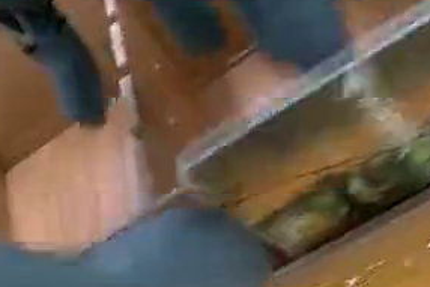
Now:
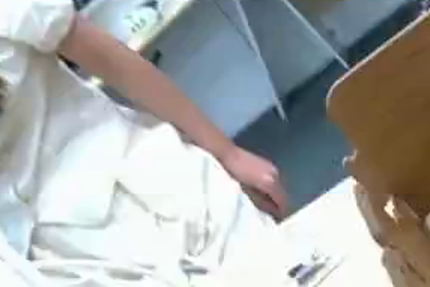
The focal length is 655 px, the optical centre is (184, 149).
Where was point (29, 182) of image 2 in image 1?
out of view
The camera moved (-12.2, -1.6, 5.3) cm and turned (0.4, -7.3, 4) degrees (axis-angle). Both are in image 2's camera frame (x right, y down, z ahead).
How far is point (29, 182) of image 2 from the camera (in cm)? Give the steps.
In image 1: out of view, so can't triangulate
Estimated depth ≈ 90.1 cm
